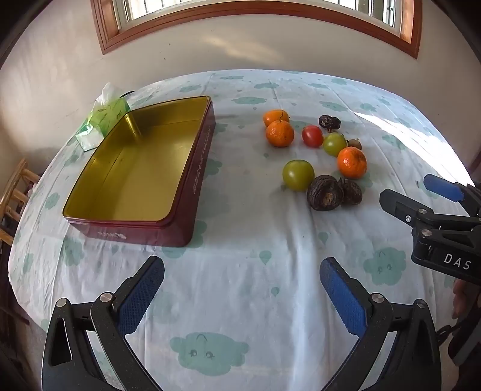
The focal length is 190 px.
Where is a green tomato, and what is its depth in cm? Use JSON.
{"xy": [298, 173], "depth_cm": 18.9}
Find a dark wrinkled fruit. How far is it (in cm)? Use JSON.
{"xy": [324, 192], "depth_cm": 17.3}
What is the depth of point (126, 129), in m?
0.28
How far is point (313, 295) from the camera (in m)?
0.14
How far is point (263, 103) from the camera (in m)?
0.33
